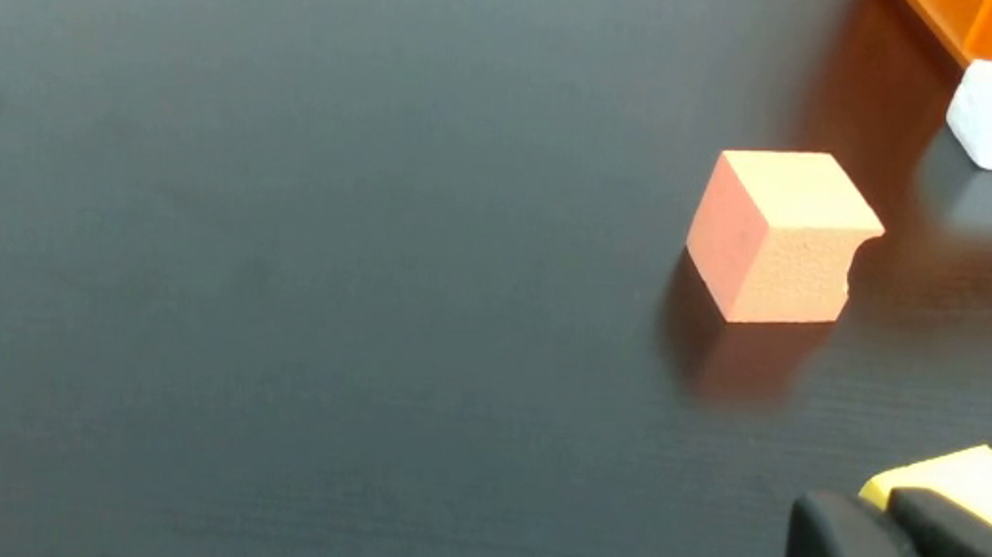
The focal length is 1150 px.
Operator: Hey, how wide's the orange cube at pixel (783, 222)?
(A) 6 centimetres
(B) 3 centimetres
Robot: A
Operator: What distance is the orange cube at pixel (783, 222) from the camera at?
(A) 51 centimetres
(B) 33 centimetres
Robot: B
